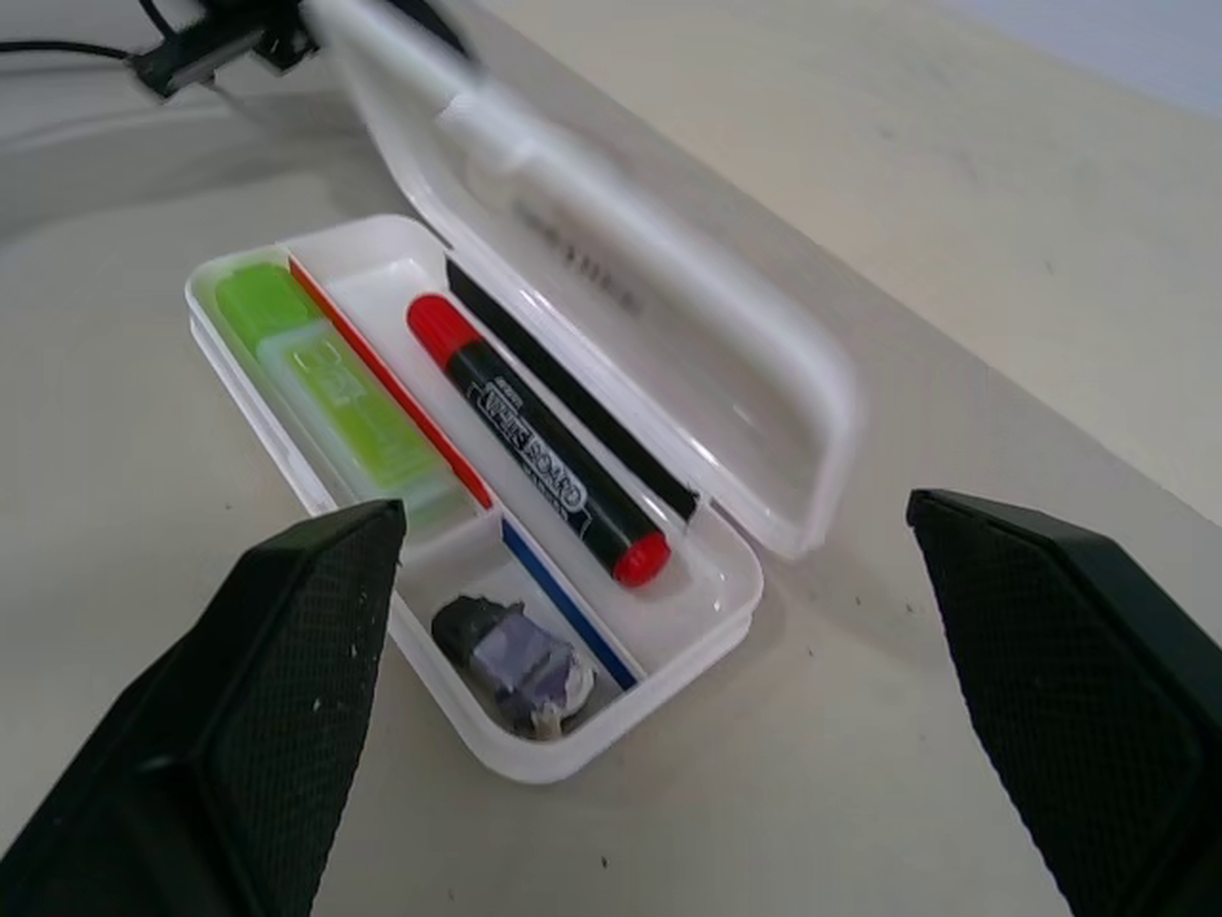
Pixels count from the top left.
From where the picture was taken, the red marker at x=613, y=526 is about 0.20 metres away.
